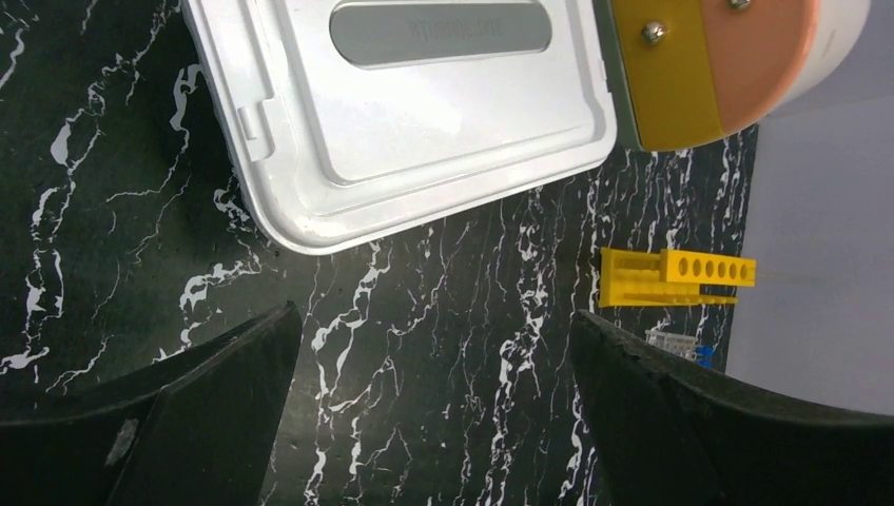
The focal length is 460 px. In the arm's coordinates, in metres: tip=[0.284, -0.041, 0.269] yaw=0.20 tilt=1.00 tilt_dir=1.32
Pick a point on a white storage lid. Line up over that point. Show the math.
White storage lid: at (408, 110)
Where the gripper would land: (251, 274)
Error right in the picture ≈ 0.050 m
Error up in the picture ≈ 0.099 m
Picture right, in the arm's axes = (cos(yaw), sin(yaw)) = (cos(0.20), sin(0.20)) = (0.980, 0.199)
Picture up, in the arm's axes = (-sin(yaw), cos(yaw)) = (-0.199, 0.980)
Move = error right × picture right + error up × picture up = 0.050 × (0.980, 0.199) + 0.099 × (-0.199, 0.980) = (0.029, 0.107) m
Goal = tip + move = (0.284, -0.041) + (0.029, 0.107) = (0.313, 0.066) m
Length of the move = √(0.029² + 0.107²) = 0.111 m
Already lined up (within 0.02 m)? 0.111 ≥ 0.02, so no
